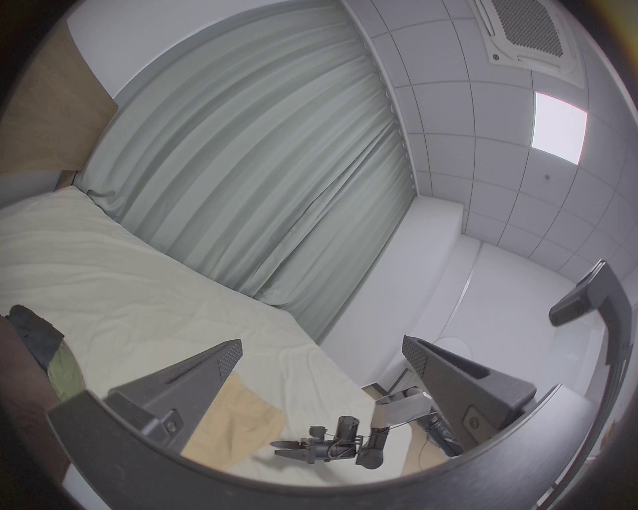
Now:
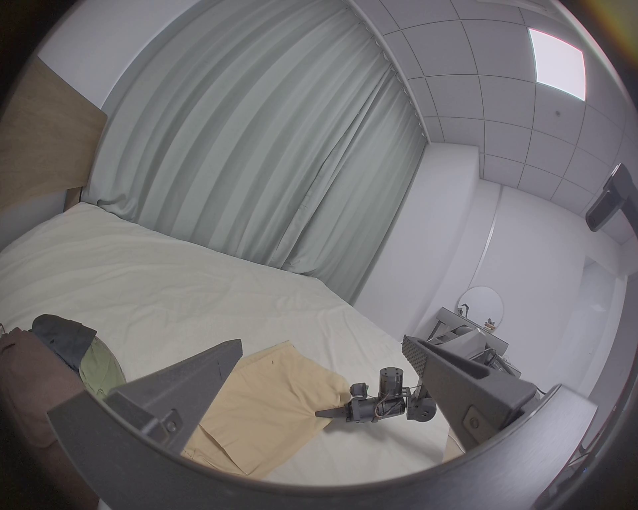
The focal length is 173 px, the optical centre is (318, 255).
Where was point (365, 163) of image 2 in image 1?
[353, 208]
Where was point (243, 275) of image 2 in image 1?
[212, 300]
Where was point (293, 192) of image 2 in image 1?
[278, 225]
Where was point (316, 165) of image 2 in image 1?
[305, 203]
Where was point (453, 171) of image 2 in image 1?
[436, 225]
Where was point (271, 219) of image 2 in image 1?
[252, 248]
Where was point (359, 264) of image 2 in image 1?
[333, 303]
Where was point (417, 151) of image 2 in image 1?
[405, 202]
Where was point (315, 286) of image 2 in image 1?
[284, 320]
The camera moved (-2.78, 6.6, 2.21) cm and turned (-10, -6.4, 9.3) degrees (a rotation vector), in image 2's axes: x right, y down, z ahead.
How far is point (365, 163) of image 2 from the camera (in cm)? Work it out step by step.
In image 1: (353, 208)
Lens distortion: too large to triangulate
Depth ≈ 154.5 cm
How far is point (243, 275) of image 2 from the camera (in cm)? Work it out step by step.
In image 1: (212, 300)
Lens distortion: too large to triangulate
Depth ≈ 92.7 cm
